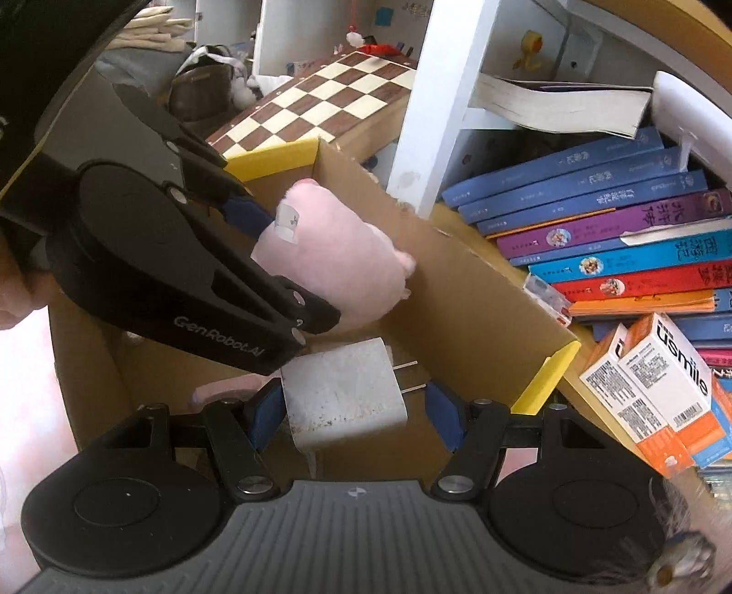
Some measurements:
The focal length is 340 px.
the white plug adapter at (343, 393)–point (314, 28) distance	62 cm
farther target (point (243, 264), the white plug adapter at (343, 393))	The white plug adapter at (343, 393)
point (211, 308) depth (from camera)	8 cm
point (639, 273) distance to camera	21 cm
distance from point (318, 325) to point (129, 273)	11 cm
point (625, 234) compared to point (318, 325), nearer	Point (318, 325)
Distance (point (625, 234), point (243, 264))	27 cm
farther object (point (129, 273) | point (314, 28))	Point (314, 28)
